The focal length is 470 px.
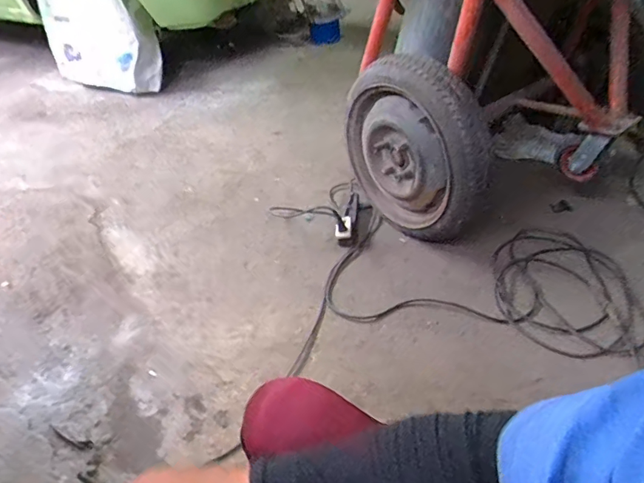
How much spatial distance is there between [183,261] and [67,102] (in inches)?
54.19

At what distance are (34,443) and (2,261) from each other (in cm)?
63.5

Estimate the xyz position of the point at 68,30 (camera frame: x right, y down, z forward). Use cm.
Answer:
(-114.0, -95.2, 212.4)

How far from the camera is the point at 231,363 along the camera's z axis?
107.2 cm

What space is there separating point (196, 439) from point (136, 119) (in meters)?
1.52

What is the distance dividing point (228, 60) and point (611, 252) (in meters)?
1.97

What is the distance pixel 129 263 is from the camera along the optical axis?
1334mm

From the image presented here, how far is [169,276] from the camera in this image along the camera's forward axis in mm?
1286

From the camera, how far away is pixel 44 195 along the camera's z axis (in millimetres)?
1594

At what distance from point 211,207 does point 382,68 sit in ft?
2.24

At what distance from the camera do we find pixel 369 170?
1343mm

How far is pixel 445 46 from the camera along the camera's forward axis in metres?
1.28

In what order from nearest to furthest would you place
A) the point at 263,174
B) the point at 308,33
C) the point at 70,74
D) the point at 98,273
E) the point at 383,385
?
the point at 383,385 → the point at 98,273 → the point at 263,174 → the point at 70,74 → the point at 308,33

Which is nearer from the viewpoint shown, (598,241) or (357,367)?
(357,367)

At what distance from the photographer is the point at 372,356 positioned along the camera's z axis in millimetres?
1052

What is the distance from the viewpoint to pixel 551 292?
1.14 metres

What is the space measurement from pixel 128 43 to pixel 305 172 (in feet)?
3.56

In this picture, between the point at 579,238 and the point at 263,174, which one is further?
the point at 263,174

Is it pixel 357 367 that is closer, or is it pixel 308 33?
pixel 357 367

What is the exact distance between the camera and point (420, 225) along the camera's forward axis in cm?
124.9

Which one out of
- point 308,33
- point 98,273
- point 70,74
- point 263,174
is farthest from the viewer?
point 308,33

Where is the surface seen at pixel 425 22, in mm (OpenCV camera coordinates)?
(271, -577, 1240)

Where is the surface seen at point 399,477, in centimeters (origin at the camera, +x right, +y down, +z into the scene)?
(6.4, 19.5, 38.8)
